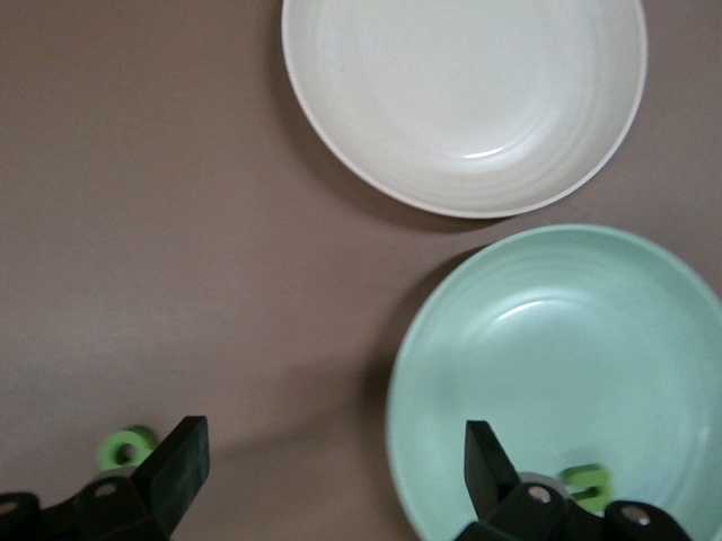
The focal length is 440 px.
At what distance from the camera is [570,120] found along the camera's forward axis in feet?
0.828

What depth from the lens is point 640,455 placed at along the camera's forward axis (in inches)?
9.68

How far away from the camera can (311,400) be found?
235 millimetres

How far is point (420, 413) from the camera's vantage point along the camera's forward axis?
9.08 inches

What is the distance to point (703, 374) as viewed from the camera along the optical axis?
0.240 meters

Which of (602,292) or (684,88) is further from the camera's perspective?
(684,88)

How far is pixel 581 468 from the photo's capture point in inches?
9.50

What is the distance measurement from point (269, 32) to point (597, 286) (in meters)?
0.234

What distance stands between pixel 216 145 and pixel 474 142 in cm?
14.5

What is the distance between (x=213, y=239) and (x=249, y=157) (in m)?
0.049

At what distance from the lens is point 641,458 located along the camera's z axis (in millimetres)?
246

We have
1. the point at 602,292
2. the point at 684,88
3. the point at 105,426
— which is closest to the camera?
the point at 105,426

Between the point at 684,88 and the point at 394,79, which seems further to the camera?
the point at 684,88

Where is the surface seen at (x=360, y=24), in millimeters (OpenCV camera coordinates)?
(-2, -143, 246)

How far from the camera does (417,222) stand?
9.72 inches

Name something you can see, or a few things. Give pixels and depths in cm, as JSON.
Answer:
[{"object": "loose green letter", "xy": [125, 449], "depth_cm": 22.2}]

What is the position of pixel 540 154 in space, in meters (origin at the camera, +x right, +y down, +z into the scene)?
(0.101, -0.069, 0.250)

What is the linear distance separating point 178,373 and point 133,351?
0.026m
